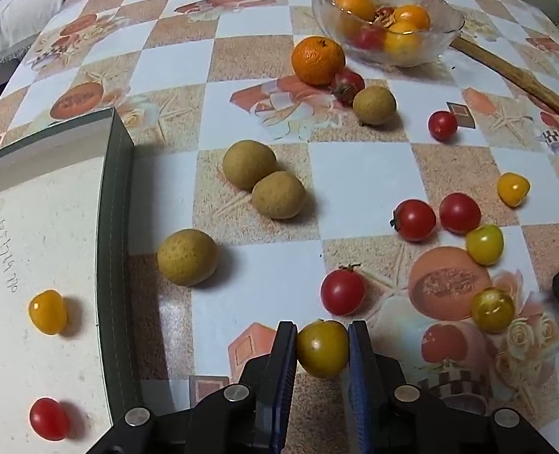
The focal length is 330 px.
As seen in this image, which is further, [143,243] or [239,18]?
[239,18]

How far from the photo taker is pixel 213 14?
264 millimetres

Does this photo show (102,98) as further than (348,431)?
Yes

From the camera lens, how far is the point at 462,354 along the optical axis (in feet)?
0.441

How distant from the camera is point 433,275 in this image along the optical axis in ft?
0.503

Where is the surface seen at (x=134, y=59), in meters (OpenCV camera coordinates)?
(-0.129, -0.144, 0.235)

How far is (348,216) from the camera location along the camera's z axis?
0.553 ft

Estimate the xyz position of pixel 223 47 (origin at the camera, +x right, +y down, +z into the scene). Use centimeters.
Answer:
(-5.0, -14.6, 23.6)

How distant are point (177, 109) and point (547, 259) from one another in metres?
0.264

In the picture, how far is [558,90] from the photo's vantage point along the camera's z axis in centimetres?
24.1

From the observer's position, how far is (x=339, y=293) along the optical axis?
134mm

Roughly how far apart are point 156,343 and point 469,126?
0.799ft

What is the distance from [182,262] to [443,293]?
0.418 feet

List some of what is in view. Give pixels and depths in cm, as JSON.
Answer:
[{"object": "grey-rimmed tray", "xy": [119, 224], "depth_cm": 16.0}, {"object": "red tomato", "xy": [342, 292], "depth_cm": 13.4}, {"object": "yellow-green cherry tomato", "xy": [323, 347], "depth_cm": 10.3}]

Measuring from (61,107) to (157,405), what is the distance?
0.237 m

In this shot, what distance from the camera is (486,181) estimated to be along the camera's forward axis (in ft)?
0.592

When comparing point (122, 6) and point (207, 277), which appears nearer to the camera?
point (207, 277)

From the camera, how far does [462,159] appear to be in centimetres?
18.8
